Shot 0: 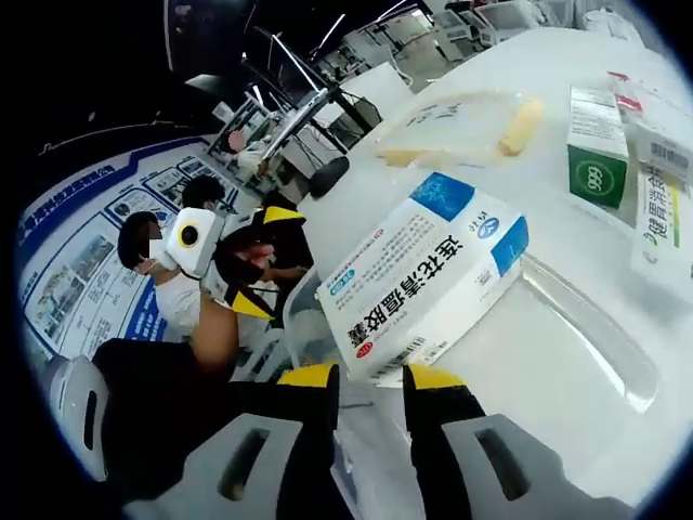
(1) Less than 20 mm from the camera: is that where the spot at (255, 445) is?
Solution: No
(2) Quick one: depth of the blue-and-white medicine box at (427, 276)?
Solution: Somewhere near 113 mm.
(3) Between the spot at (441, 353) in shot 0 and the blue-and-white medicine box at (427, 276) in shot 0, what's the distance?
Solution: My estimate is 62 mm.
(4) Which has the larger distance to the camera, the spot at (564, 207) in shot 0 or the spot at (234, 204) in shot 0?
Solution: The spot at (234, 204) in shot 0 lies farther out.
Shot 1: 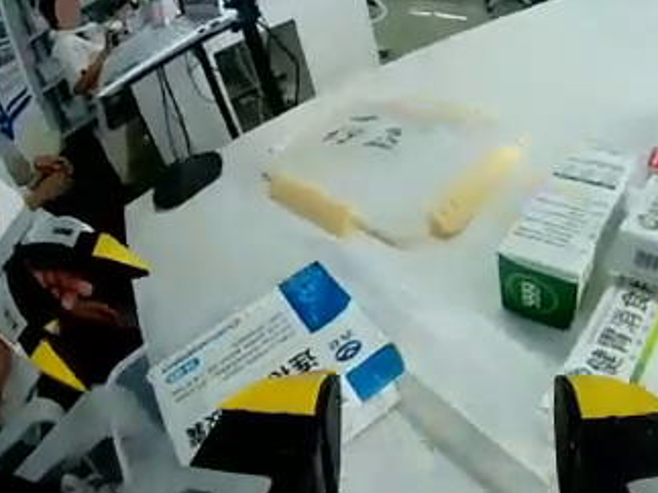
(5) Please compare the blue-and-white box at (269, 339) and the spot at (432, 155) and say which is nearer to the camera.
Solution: Closer: the blue-and-white box at (269, 339)
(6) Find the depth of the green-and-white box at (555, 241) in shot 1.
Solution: It's about 213 mm away.
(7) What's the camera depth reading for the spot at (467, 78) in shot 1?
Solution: Close to 500 mm.
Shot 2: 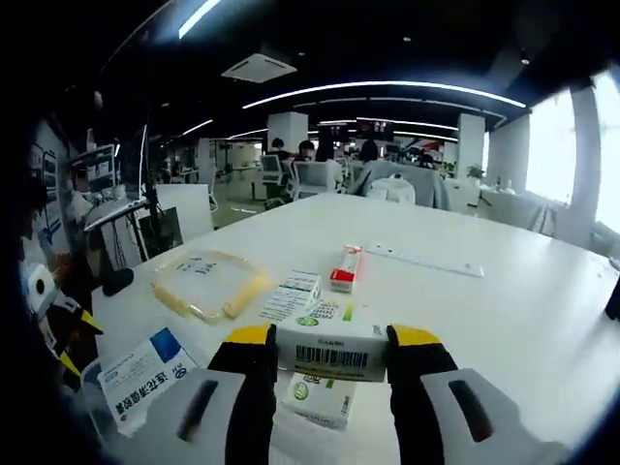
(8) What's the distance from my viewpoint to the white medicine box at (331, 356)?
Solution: The depth is 90 mm.
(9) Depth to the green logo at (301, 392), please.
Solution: I'd estimate 145 mm.
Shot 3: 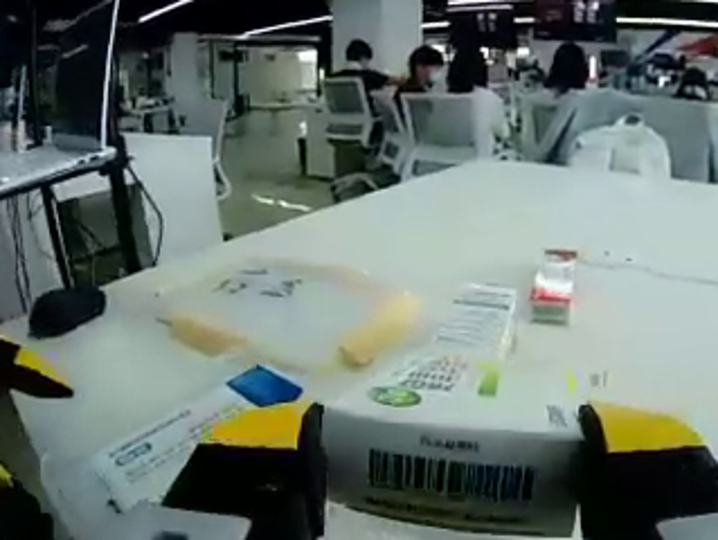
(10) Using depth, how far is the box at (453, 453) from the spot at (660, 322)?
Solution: 387 mm or so.
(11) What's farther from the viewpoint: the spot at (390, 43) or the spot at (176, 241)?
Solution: I think the spot at (390, 43).
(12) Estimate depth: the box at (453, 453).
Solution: Depth: 99 mm.
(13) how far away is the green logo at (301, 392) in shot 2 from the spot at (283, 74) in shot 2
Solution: Roughly 3890 mm in a straight line.
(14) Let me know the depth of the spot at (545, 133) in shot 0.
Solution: Roughly 164 mm from the viewpoint.
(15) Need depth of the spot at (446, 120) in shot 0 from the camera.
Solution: It's roughly 260 mm from the lens.
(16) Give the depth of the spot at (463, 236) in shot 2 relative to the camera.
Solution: It's 579 mm away.
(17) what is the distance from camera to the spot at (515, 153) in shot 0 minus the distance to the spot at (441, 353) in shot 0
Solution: It's 39 mm farther away.
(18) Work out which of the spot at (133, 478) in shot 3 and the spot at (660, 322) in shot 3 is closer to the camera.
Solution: The spot at (133, 478) in shot 3, it seems.
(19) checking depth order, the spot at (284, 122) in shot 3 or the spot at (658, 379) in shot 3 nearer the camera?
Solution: Going with the spot at (658, 379) in shot 3.
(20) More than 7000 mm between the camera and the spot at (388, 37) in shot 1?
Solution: No
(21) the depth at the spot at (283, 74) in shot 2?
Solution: The depth is 2613 mm.
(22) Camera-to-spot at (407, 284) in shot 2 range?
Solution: Close to 354 mm.
